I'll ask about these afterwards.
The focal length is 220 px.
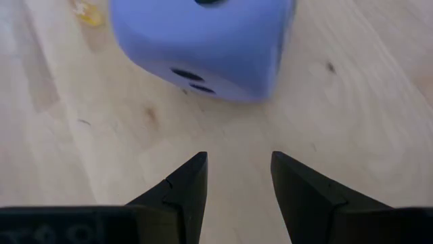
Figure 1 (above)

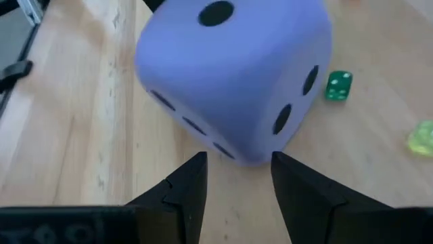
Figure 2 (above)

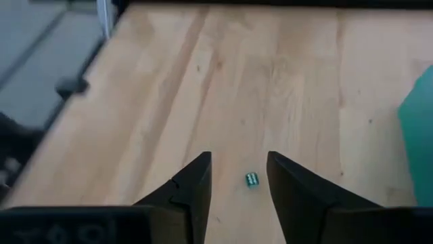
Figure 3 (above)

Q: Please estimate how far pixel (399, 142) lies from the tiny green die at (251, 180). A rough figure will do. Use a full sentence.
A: The estimated distance from the tiny green die at (251, 180) to pixel (399, 142) is 19 cm.
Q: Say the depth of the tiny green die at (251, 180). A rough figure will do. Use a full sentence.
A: The tiny green die at (251, 180) is at a depth of 26 cm.
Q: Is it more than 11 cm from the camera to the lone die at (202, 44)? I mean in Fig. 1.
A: no
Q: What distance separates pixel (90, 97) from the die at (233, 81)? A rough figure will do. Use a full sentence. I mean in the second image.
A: The direct distance between pixel (90, 97) and the die at (233, 81) works out to 20 cm.
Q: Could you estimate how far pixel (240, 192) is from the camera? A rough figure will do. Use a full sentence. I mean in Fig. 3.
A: The camera is separated from pixel (240, 192) by 26 cm.
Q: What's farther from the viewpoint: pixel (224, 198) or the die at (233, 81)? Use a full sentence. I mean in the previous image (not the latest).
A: Of pixel (224, 198) and the die at (233, 81), the one with the larger depth is pixel (224, 198).
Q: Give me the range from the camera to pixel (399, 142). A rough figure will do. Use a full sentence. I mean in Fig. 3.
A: From the lens, pixel (399, 142) is about 27 cm away.
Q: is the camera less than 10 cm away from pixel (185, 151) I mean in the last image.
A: no
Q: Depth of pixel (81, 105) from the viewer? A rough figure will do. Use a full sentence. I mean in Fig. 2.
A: Relative to the camera, pixel (81, 105) sits at a depth of 23 cm.
